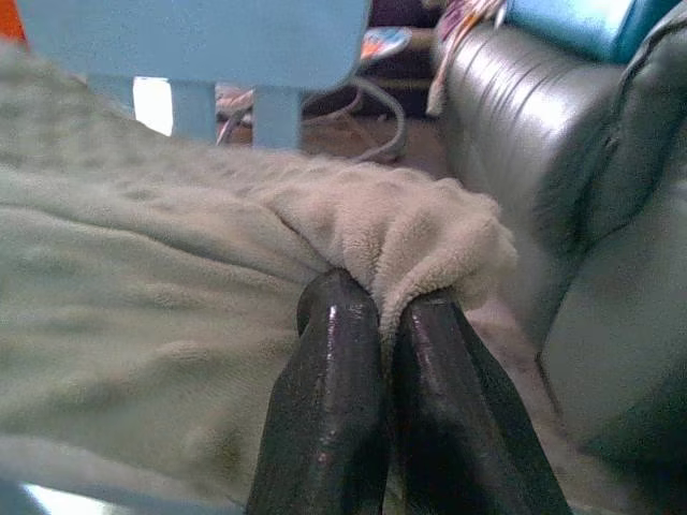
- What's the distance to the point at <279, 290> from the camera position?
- 10.8 cm
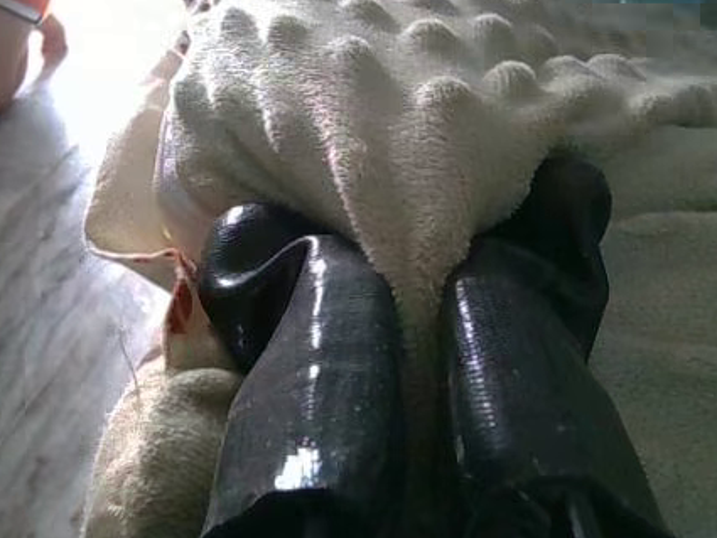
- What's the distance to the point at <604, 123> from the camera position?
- 11.2 cm
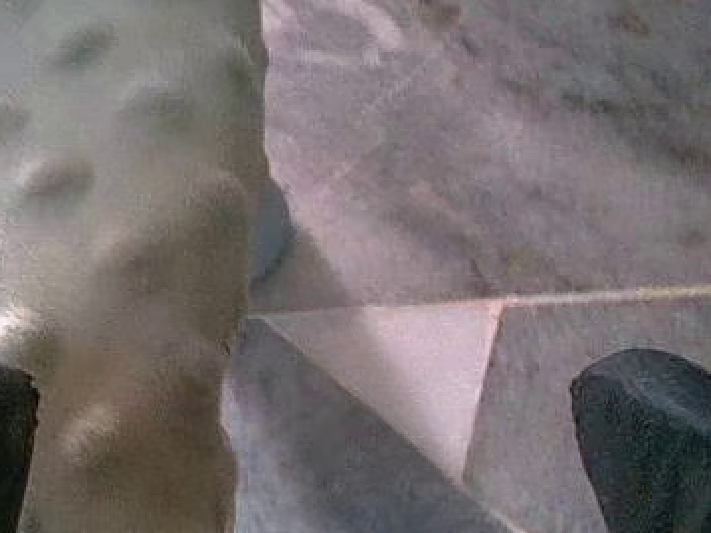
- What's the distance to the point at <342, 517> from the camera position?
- 49.0 cm
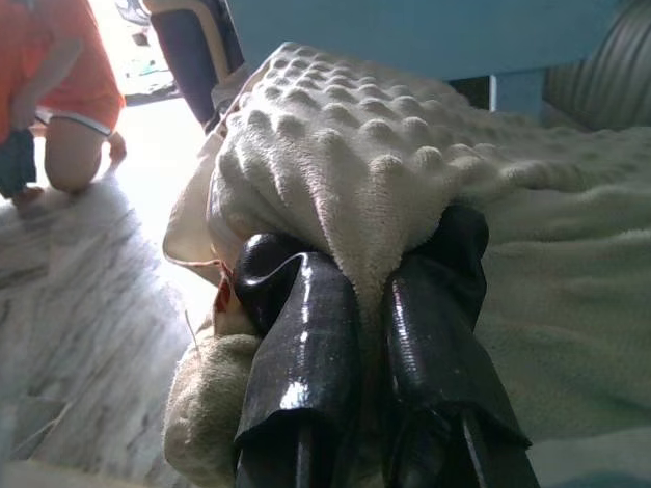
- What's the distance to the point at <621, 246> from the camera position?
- 10.1 cm
